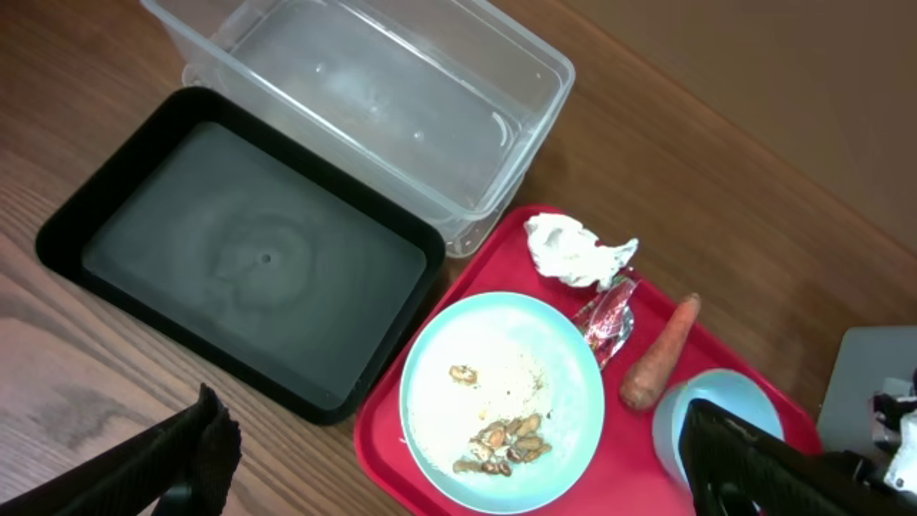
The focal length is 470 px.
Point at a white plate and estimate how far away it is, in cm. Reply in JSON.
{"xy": [500, 402], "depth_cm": 40.9}
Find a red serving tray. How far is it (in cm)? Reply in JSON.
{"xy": [386, 447], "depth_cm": 38.9}
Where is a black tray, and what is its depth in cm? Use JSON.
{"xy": [245, 258], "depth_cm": 40.5}
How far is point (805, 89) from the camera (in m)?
0.50
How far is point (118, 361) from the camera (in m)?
0.36
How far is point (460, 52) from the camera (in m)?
0.48
